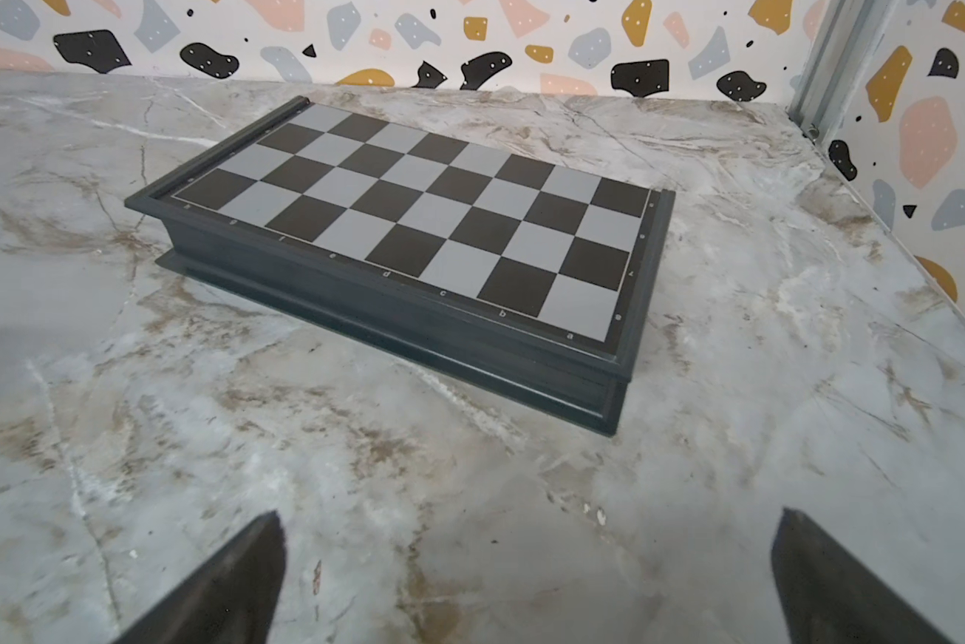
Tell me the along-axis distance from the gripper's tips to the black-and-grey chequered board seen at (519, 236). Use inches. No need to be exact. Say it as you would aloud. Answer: six inches
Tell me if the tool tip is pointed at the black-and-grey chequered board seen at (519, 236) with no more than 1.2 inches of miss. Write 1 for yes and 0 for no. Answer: 1
